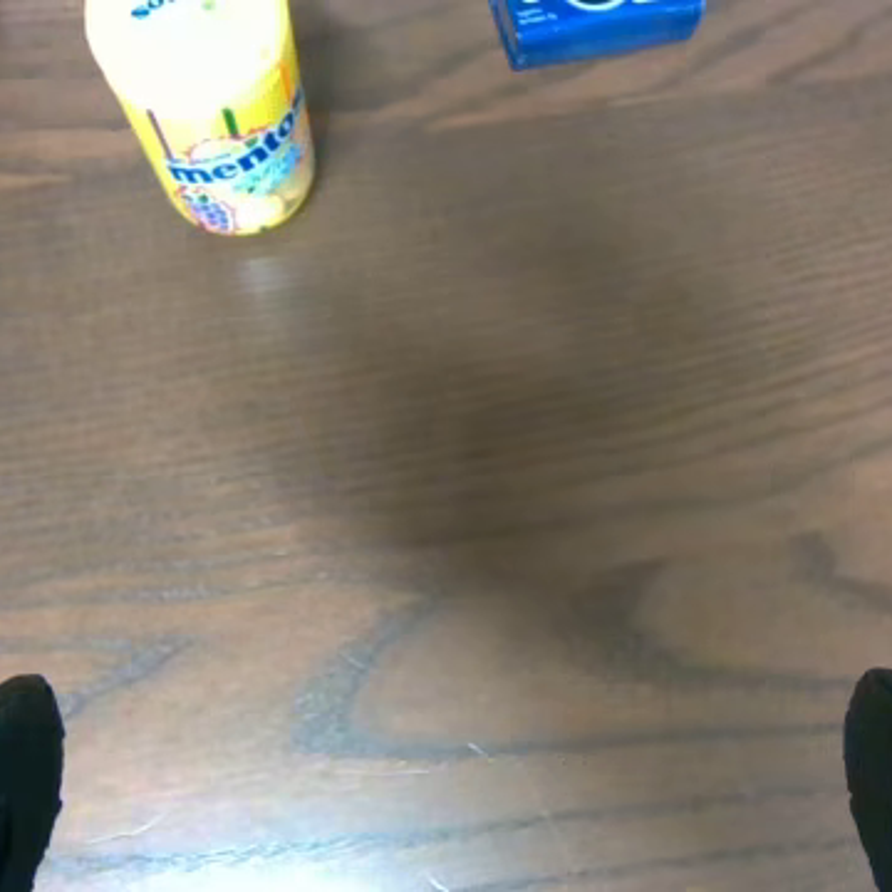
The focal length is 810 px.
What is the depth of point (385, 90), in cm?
31.9
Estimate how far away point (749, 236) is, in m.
0.304
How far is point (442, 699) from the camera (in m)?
0.255
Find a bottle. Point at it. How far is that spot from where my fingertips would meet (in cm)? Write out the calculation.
Where the fingertips would meet: at (439, 737), depth ≈ 9.5 cm
Bottle: at (196, 63), depth ≈ 21.8 cm
Ahead = object depth - fingertip depth = 21.8 - 9.5 = 12.3 cm
Right of the fingertips ≈ -6.6 cm
Down from the fingertips ≈ -13.8 cm
Straight-line distance = √(ahead² + right² + down²) = √(12.3² + (-6.6)² + (-13.8)²) = 19.6 cm
